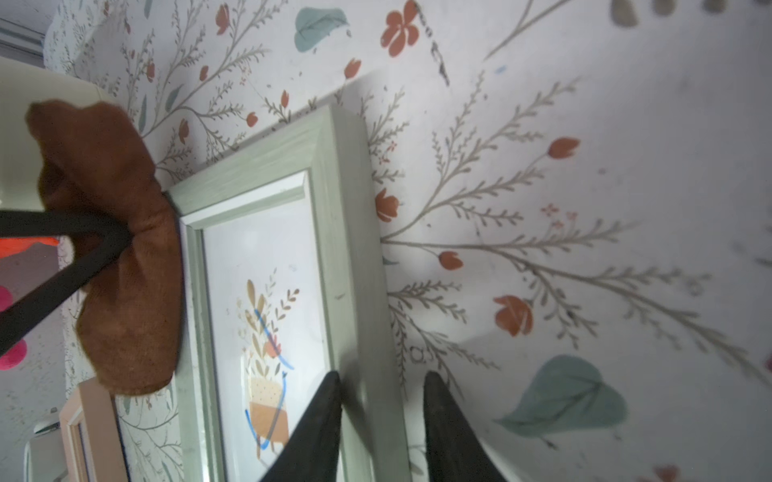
Question: Is the brown cloth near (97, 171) to your left, gripper-wise? Reply YES or NO.
Answer: YES

Question: How far in front of the end effector tip, along its axis, is the brown cloth? Tell me briefly.
Answer: Approx. 2.7 inches.

Question: in gripper frame, up/down to the brown cloth? Tell me briefly.
Answer: About 2.2 inches up.

